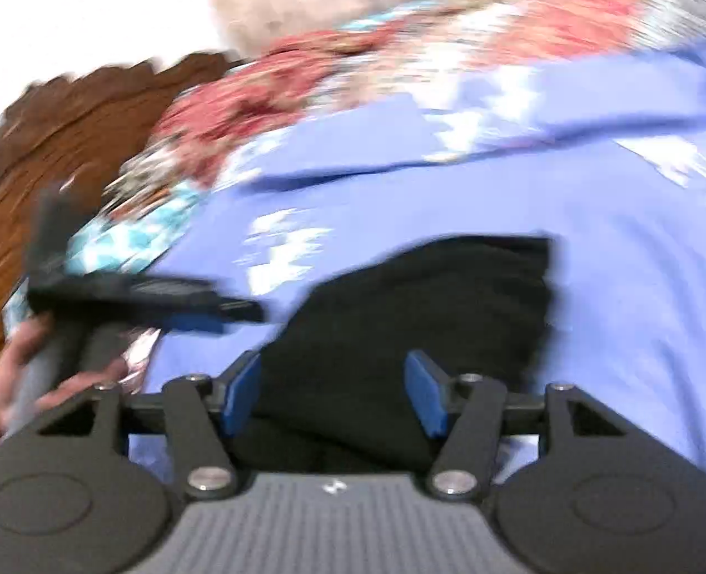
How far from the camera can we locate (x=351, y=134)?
709mm

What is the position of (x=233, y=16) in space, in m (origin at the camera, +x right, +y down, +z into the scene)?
(-0.475, -1.077, 1.367)

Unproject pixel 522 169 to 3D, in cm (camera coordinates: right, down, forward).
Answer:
(20.8, -14.1, 46.7)

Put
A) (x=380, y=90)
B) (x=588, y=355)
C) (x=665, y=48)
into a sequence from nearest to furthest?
(x=588, y=355) < (x=665, y=48) < (x=380, y=90)

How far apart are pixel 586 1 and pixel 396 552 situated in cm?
82.9

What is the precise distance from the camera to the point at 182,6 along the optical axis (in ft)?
4.265

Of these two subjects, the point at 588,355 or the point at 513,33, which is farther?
the point at 513,33

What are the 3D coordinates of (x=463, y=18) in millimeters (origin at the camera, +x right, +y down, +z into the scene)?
(248, -581, 752)

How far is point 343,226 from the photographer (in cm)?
57.5

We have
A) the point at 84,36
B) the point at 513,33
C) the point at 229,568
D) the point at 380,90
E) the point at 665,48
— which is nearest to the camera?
the point at 229,568

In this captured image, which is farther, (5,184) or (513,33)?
(5,184)

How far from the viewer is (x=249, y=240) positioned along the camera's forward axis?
702 millimetres

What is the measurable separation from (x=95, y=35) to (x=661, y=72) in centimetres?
161.2

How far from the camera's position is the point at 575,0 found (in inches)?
21.47

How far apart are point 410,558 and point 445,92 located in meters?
0.660

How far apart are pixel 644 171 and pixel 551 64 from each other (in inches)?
9.36

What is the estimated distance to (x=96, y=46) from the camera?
108.7 cm

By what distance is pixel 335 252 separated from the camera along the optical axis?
20.77 inches

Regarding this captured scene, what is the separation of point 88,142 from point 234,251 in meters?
0.760

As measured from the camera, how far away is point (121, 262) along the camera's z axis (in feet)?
2.685

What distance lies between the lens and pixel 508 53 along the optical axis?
539mm

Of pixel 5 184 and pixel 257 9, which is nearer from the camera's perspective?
pixel 5 184

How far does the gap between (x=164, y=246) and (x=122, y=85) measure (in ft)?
2.359
